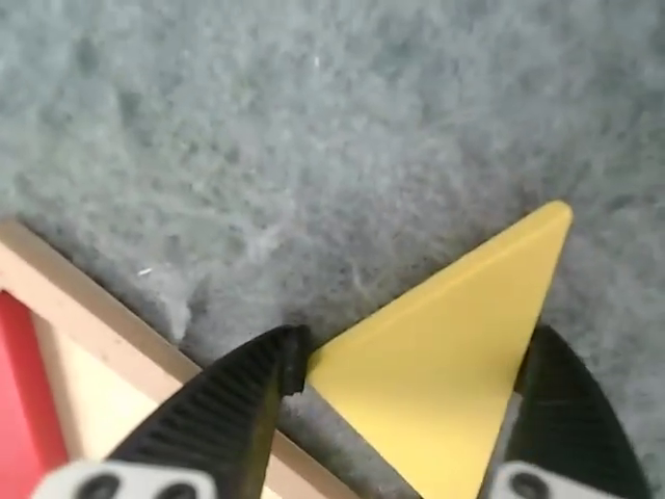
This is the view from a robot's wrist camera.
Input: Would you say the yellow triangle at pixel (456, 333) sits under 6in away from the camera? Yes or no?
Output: yes
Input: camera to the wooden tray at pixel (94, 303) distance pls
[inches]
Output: 4.4in
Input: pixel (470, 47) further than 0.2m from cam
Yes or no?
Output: no
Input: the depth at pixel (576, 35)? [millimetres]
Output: 92mm
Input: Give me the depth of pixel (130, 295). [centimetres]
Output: 11.7cm
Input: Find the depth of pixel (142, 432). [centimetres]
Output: 8.3cm
